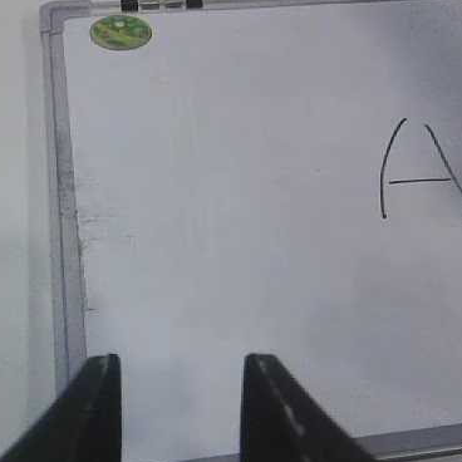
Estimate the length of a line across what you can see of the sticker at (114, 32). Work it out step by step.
True span ~ 5.0 cm
Endpoints: (91, 32), (151, 32)
Span in the image = 151 - 91 = 60 px
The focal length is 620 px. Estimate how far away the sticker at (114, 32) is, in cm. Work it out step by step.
Distance from the camera = focal length * true span / span in the image = 620 * 5.0 / 60 = 51.7 cm
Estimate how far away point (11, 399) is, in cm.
31.8
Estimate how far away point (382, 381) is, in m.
0.33
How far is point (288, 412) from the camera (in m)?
0.09
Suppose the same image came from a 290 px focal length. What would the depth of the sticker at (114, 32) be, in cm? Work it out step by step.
Distance from the camera = focal length * true span / span in the image = 290 * 5.0 / 60 = 24.2 cm
